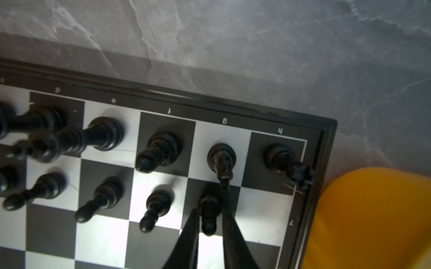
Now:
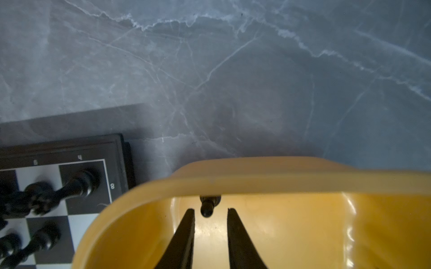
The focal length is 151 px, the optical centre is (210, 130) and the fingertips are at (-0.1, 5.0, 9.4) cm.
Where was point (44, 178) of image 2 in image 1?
[229, 142]
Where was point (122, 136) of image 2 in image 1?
[335, 123]
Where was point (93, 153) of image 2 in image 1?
[297, 131]
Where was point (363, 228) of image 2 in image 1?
out of view
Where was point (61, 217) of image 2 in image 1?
[232, 187]
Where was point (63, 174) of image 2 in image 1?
[251, 142]
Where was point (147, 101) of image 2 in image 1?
[335, 93]
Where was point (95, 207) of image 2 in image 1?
[276, 186]
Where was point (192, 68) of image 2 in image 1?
[392, 76]
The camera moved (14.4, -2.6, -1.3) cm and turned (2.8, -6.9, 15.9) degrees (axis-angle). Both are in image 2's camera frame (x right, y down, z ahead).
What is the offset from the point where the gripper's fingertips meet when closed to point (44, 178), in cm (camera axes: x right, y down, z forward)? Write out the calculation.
Same point in image 1: (229, 142)
Lens distortion: small
With the camera's turn undone = (229, 142) rotated by (-2.8, 6.9, -15.9) degrees = (251, 141)
Disparity in x = 251 - 44 = 207 px
Pixels from centre = 251 - 210 = 41 px
Depth = (focal length * move right - pixels from centre * move ahead) / disparity = (151 * 14.4 - 41 * (-1.3)) / 207 = (2174.4 - (-53.3)) / 207 = 2227.7 / 207 = 10.8 cm
Right of the camera = (x - centre x) * depth / focal length = (44 - 210) * 10.8 / 151 = -11.9 cm
Down from the camera = (y - centre y) * depth / focal length = (178 - 130) * 10.8 / 151 = 3.4 cm
Offset = (right, down, depth) - fingertips = (-11.9, 3.4, 10.8) - (-0.1, 5.0, 9.4) = (-11.8, -1.6, 1.4) cm
If I closed now, would that point be between the fingertips? no
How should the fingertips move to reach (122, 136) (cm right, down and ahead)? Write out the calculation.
Same point in image 1: (335, 123)
Lens distortion: small
With the camera's turn undone = (335, 123) rotated by (-2.8, 6.9, -15.9) degrees = (361, 90)
Disparity in x = 361 - 122 = 239 px
Pixels from centre = 361 - 210 = 151 px
Depth = (focal length * move right - pixels from centre * move ahead) / disparity = (151 * 14.4 - 151 * (-1.3)) / 239 = (2174.4 - (-196.3)) / 239 = 2370.7 / 239 = 9.9 cm
Right of the camera = (x - centre x) * depth / focal length = (122 - 210) * 9.9 / 151 = -5.8 cm
Down from the camera = (y - centre y) * depth / focal length = (136 - 130) * 9.9 / 151 = 0.4 cm
Offset = (right, down, depth) - fingertips = (-5.8, 0.4, 9.9) - (-0.1, 5.0, 9.4) = (-5.7, -4.6, 0.5) cm
If I closed now, would that point be between the fingertips? no
